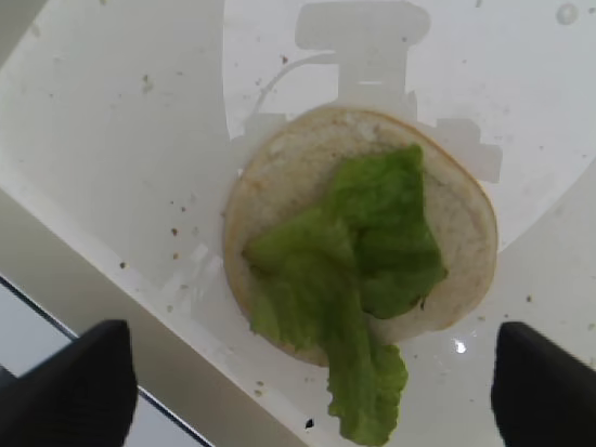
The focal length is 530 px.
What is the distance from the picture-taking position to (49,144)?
0.188 metres

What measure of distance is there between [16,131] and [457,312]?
0.163 m

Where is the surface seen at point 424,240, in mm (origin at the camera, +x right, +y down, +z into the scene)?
(39, 5, 160)

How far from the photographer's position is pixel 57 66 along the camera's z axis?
6.99 inches

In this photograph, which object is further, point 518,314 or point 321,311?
point 518,314

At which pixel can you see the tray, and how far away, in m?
(118,114), 0.180 m

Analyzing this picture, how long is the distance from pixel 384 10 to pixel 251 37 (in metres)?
0.041

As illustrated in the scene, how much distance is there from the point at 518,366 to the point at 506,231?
0.265 feet

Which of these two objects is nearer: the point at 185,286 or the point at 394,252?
the point at 394,252

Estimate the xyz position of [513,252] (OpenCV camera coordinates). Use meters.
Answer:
(0.073, 0.010, 0.179)

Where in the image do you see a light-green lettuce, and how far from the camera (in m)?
[344,254], 0.154 m

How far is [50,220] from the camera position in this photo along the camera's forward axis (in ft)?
0.650

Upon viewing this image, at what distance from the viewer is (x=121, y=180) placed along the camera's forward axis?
0.618ft

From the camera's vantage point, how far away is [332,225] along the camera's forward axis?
0.154m

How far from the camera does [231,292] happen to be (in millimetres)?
198

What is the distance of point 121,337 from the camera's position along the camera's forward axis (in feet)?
0.371

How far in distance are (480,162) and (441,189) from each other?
0.064 feet

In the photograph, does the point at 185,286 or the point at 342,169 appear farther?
the point at 185,286

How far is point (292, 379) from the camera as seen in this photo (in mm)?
209
